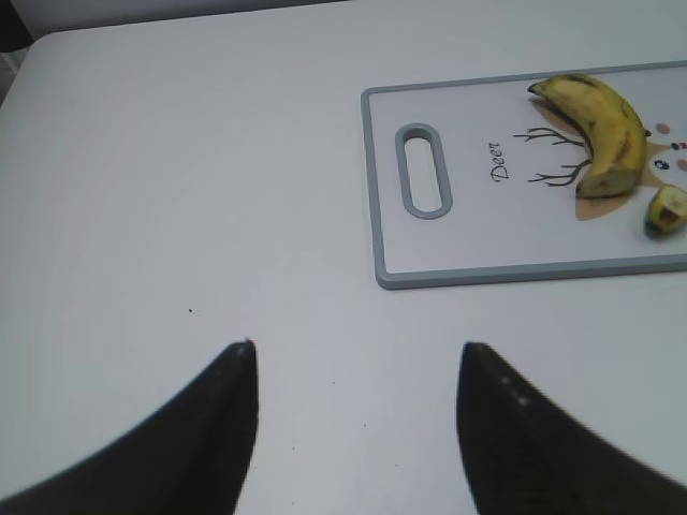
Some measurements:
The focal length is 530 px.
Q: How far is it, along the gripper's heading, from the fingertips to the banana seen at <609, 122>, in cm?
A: 32 centimetres
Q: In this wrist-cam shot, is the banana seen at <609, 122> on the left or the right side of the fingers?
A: right
